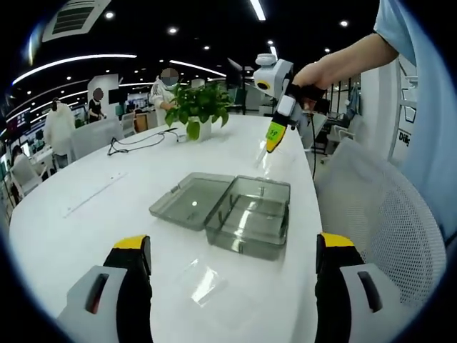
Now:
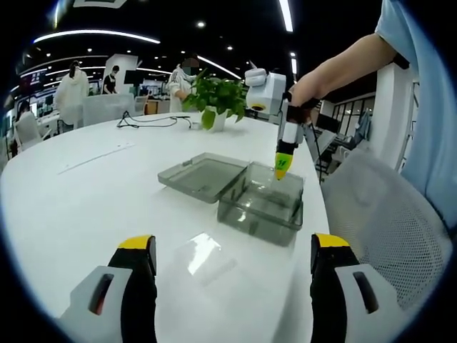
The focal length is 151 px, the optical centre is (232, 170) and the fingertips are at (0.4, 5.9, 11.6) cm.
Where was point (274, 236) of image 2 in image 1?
[262, 253]
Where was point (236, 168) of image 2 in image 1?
[223, 185]
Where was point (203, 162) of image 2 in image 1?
[191, 183]
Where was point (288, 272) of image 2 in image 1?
[279, 285]
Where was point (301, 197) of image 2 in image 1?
[288, 208]
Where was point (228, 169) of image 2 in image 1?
[215, 187]
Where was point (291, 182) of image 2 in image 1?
[279, 189]
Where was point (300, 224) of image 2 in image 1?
[283, 242]
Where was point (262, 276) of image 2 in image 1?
[253, 292]
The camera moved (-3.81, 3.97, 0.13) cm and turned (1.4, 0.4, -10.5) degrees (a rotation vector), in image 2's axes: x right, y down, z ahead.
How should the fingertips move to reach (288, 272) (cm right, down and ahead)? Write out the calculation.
Match in image 1: (279, 285)
Lens distortion: too large to triangulate
Depth by eye ≈ 14.6 cm
Right of the camera ≈ 7.1 cm
Down from the camera ≈ 12.7 cm
From the fingertips = (right, down, depth) − fingertips = (7.1, 12.7, 14.6) − (0.4, 5.9, 11.6) = (6.7, 6.8, 3.0) cm
Between the fingers? no
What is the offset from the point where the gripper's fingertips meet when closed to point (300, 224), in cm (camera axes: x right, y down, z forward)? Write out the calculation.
Match in image 1: (283, 242)
Lens distortion: too large to triangulate
Depth by eye ≈ 16.7 cm
Right of the camera ≈ 8.6 cm
Down from the camera ≈ 6.7 cm
From the fingertips = (right, down, depth) − fingertips = (8.6, 6.7, 16.7) − (0.4, 5.9, 11.6) = (8.2, 0.8, 5.1) cm
Between the fingers? no
